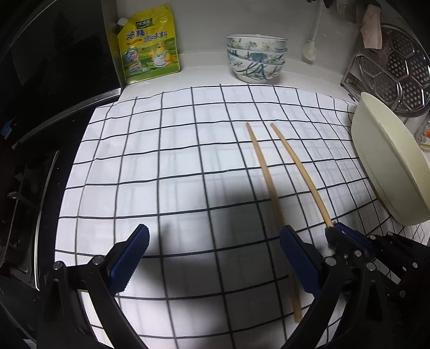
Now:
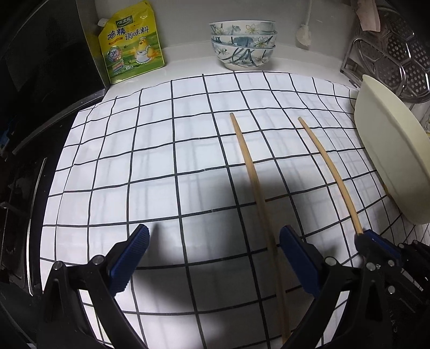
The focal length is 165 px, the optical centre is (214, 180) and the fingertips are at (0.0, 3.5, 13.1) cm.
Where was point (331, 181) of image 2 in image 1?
[330, 184]
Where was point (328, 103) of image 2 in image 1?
[329, 117]
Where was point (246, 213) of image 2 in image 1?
[264, 207]
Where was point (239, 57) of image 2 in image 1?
[252, 71]
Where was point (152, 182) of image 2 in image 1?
[180, 179]
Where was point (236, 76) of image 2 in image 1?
[249, 89]
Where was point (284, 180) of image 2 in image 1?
[292, 182]
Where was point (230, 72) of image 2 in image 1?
[244, 84]
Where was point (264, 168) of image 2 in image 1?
[276, 171]
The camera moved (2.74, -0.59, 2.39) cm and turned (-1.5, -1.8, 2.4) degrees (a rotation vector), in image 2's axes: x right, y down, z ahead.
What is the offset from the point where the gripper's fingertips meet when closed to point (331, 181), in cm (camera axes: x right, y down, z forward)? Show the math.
Match in image 1: (330, 184)
Lens distortion: too large to triangulate
Estimated depth ≈ 13.8 cm
Right of the camera ≈ 12.0 cm
Down from the camera ≈ 0.1 cm
From the fingertips = (right, down, depth) − fingertips = (12.0, 0.1, 13.8) − (0.0, 3.5, 13.1) = (12.0, -3.4, 0.7) cm
Would the fingertips close on that exact spot? no
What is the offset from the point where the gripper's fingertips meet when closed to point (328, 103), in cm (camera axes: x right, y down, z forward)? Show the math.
Match in image 1: (329, 117)
Lens distortion: too large to triangulate
Estimated depth ≈ 20.6 cm
Right of the camera ≈ 19.3 cm
Down from the camera ≈ -12.9 cm
From the fingertips = (right, down, depth) − fingertips = (19.3, -12.9, 20.6) − (0.0, 3.5, 13.1) = (19.3, -16.4, 7.5) cm
Would the fingertips close on that exact spot? no
